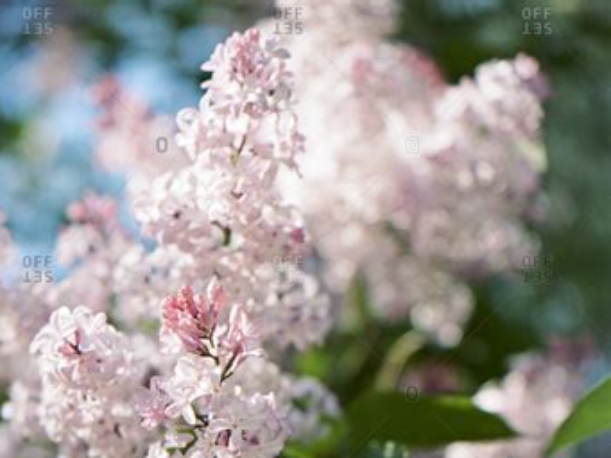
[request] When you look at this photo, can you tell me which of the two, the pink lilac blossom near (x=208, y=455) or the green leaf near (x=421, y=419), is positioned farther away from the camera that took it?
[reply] the green leaf
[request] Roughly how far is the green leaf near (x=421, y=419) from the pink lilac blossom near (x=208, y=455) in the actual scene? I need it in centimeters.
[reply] 17.3 cm
